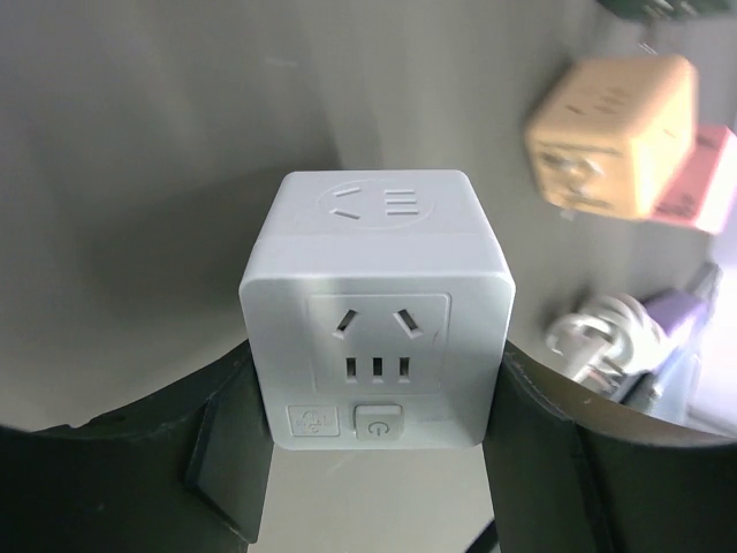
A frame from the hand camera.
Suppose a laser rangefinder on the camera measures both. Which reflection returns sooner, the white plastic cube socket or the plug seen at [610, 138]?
the white plastic cube socket
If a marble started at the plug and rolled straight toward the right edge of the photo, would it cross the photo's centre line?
no
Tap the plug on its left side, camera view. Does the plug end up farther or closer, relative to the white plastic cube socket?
farther
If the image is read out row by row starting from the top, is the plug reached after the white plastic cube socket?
no
